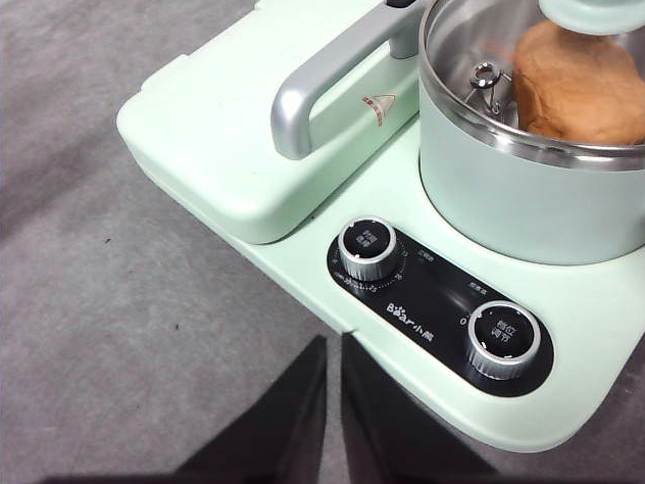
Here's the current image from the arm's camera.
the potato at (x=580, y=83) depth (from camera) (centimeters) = 21.3
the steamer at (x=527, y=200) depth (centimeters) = 21.6
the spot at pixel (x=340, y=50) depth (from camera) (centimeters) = 27.0
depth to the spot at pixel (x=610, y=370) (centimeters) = 21.9
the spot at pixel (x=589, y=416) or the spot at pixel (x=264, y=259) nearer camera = spot at pixel (x=589, y=416)
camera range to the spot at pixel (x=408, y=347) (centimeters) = 24.0
